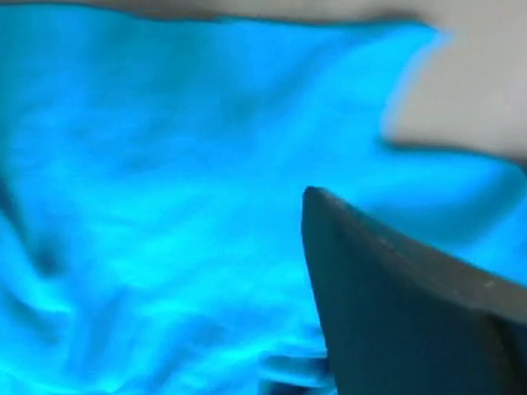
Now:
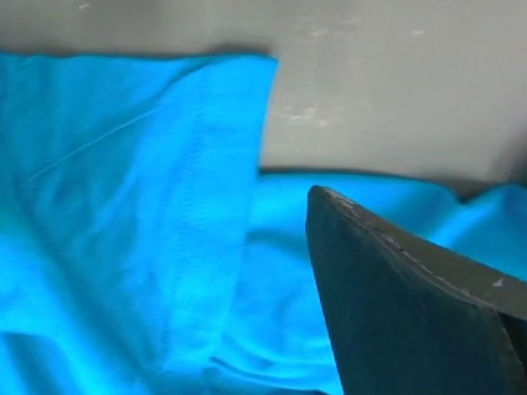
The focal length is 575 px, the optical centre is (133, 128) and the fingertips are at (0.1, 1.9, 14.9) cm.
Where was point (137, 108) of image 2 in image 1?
[271, 82]
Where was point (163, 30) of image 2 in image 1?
out of view
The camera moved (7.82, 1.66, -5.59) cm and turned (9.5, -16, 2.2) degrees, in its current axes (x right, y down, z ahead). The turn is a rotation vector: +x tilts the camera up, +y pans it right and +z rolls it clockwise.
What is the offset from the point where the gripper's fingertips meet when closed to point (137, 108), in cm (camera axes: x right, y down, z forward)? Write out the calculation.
In image 1: (271, 82)
Lens distortion: small
With the camera's turn undone = (271, 82) rotated by (-9.5, 16, -2.2) degrees = (458, 169)
Parallax in x = 458 - 137 = 321 px
Pixels from centre = 458 - 133 = 325 px
Depth = (focal length * move right - pixels from centre * move ahead) / parallax = (575 * 7.82 - 325 * (-5.59)) / 321 = (4496.5 - (-1816.75)) / 321 = 6313.25 / 321 = 19.7 cm
Right of the camera = (x - centre x) * depth / focal length = (137 - 133) * 19.7 / 575 = 0.1 cm
Down from the camera = (y - centre y) * depth / focal length = (108 - 128) * 19.7 / 575 = -0.7 cm
Offset = (right, down, depth) - fingertips = (0.1, -0.7, 19.7) - (0.1, 1.9, 14.9) = (0.0, -2.6, 4.8) cm
Between the fingers? no
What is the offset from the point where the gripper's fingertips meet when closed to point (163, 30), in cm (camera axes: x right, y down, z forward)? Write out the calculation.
In image 1: out of view, so can't triangulate
Depth by eye ~ 18.6 cm
Right of the camera = (x - centre x) * depth / focal length = (163 - 133) * 18.6 / 575 = 1.0 cm
Down from the camera = (y - centre y) * depth / focal length = (30 - 128) * 18.6 / 575 = -3.2 cm
Offset = (right, down, depth) - fingertips = (1.0, -3.2, 18.6) - (0.1, 1.9, 14.9) = (0.9, -5.1, 3.7) cm
Between the fingers? no
